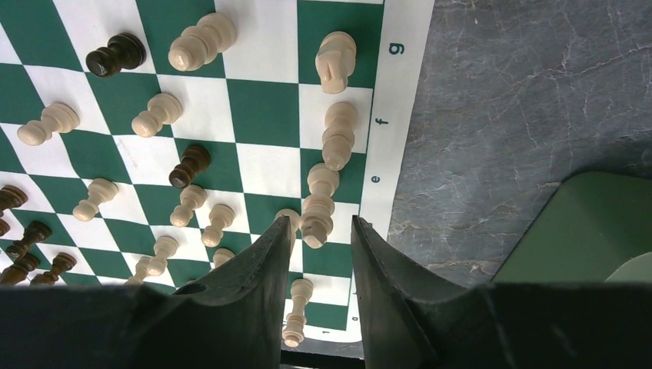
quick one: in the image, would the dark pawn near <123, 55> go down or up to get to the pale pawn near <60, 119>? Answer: down
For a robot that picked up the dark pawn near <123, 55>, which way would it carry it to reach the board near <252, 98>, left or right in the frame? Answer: right
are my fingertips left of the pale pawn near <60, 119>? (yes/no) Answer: no
